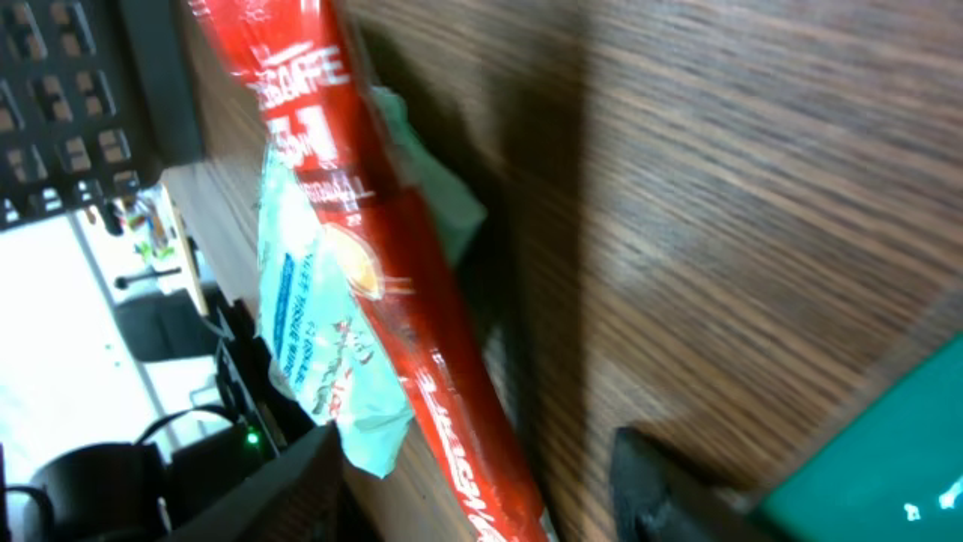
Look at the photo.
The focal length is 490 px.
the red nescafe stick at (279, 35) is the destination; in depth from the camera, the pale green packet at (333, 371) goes closer
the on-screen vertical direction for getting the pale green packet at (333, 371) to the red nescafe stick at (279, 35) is up
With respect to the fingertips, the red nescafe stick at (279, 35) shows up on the left side of the frame.
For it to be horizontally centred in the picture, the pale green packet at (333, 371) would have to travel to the right.
